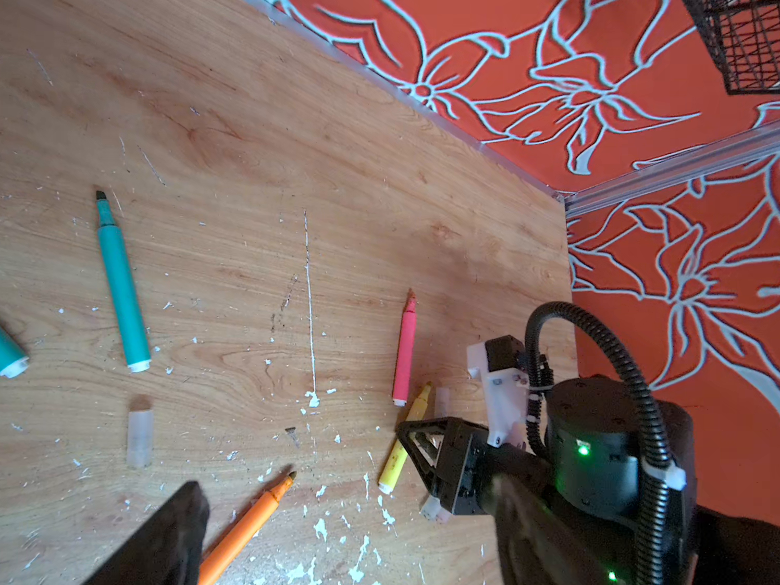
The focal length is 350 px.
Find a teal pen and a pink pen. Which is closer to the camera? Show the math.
Teal pen: at (109, 233), depth ≈ 24.8 cm
Pink pen: at (407, 330), depth ≈ 40.1 cm
Depths: 24.8 < 40.1
Answer: teal pen
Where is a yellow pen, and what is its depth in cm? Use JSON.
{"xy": [397, 458], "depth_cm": 36.9}
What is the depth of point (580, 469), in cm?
21.0
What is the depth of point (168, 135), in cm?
29.3
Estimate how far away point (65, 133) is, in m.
0.25
